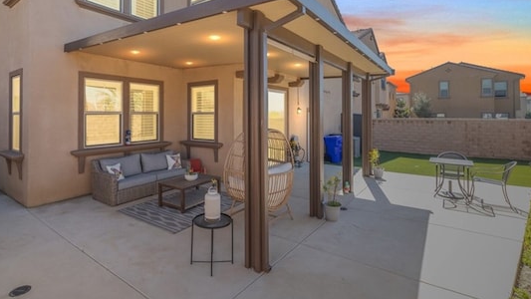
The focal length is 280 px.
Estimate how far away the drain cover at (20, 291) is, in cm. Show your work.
Opposite edges: (8, 294), (31, 287)
Physical size ≈ 24.3 cm
Apparent size = √((31 − 8)² + (294 − 287)²) = 24 px
Distance from the camera = focal length × physical size ÷ apparent size = 280 × 24.3 ÷ 24 = 283.5 cm
